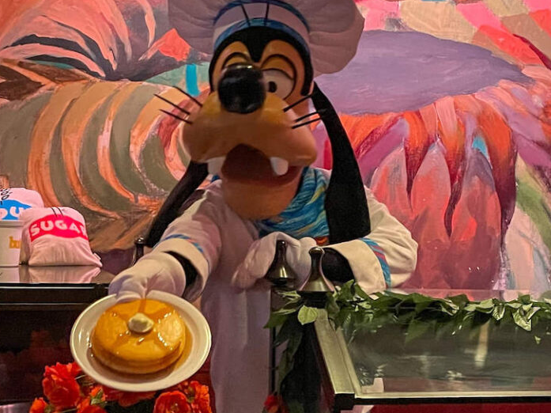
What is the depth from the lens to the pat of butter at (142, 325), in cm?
114.9
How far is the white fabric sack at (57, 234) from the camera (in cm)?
216.8
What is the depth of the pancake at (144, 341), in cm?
115.0
